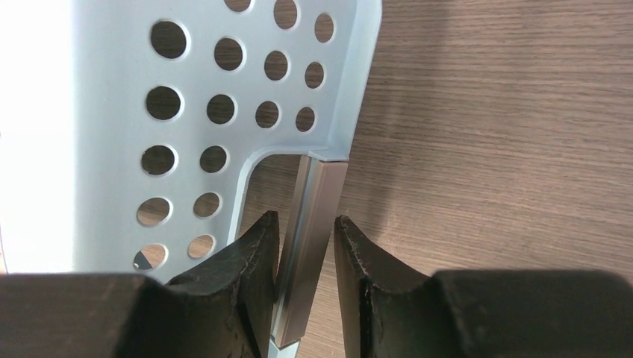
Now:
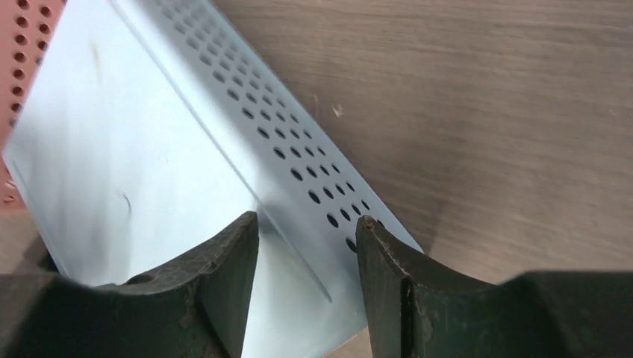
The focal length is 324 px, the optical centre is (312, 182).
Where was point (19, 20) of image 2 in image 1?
out of view
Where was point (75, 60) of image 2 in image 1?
out of view
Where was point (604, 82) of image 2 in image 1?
out of view
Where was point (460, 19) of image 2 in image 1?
out of view
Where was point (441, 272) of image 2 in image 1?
on the gripper
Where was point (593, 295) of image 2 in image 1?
on the gripper
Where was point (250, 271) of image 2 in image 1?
on the gripper
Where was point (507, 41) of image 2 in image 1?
out of view
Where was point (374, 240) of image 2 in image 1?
on the gripper
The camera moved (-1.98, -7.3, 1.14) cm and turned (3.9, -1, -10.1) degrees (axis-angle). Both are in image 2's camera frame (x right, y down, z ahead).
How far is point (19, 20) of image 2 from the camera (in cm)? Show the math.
In image 1: out of view, so can't triangulate
Depth by eye: about 27.3 cm
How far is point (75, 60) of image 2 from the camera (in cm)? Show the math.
In image 1: out of view, so can't triangulate
Depth by eye: about 20.4 cm
